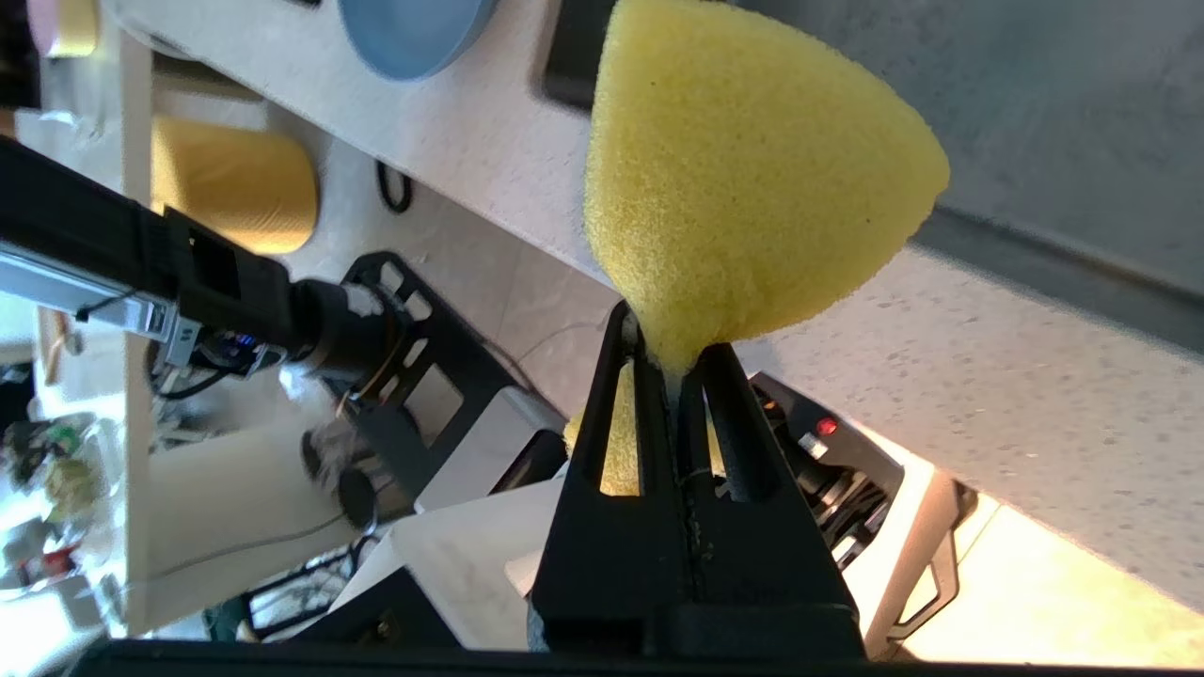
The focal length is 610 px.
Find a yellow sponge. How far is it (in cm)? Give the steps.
Position in the image: (767, 167)
Opposite edges: (587, 235), (864, 69)
Size in the image = √((864 − 587)² + (235 − 69)²) = 323 px
Physical size ≈ 4.9 cm
Depth = focal length × physical size / size in the image = 610 × 4.9 / 323 = 9.3 cm
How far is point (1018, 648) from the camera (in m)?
1.08
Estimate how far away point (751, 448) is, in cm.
9.1
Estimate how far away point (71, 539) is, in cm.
139.6
